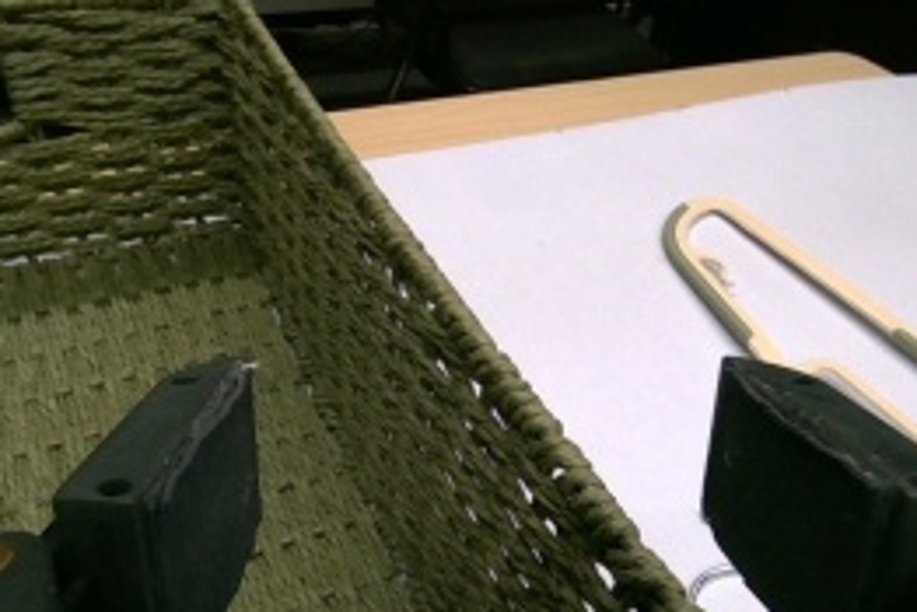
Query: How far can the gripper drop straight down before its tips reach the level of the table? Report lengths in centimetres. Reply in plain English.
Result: The tips are 15.7 centimeters up.
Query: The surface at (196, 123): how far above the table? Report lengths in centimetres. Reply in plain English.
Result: Its height is 6.4 centimeters.
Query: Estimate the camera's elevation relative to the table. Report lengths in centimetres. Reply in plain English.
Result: The camera is at 23.2 centimeters.
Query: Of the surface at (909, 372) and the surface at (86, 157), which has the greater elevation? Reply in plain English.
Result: It's the surface at (86, 157).
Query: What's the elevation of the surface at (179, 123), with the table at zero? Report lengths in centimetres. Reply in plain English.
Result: It's 6.5 centimeters up.
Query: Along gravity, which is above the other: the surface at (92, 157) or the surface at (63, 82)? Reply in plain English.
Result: It's the surface at (63, 82).
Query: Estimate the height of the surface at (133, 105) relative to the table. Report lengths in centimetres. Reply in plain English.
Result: Its height is 7.4 centimeters.
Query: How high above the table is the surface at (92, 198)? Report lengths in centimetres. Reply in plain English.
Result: It's 3.5 centimeters up.
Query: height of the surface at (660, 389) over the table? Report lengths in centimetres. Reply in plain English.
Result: It's 0.0 centimeters up.
